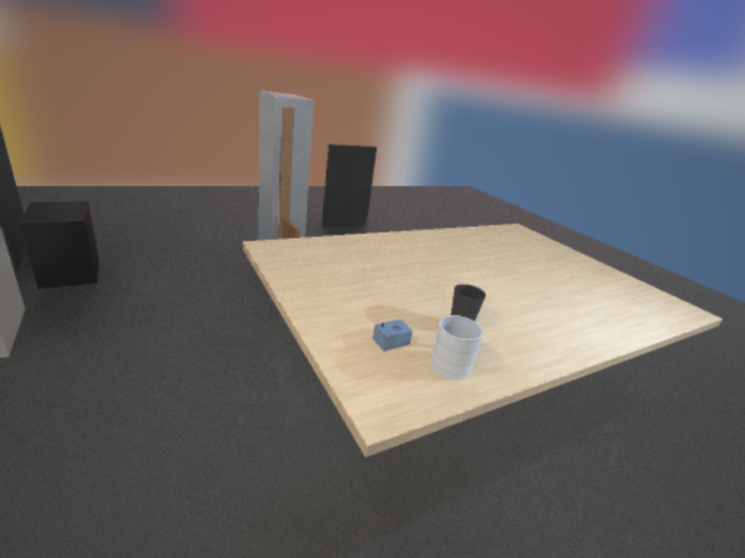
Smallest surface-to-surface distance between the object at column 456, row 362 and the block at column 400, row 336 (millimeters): 61 mm
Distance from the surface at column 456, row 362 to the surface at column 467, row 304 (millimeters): 181 mm
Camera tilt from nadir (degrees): 63°
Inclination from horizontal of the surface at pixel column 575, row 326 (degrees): 0°
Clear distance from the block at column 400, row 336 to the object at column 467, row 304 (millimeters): 135 mm
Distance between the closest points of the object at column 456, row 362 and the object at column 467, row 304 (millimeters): 52 mm
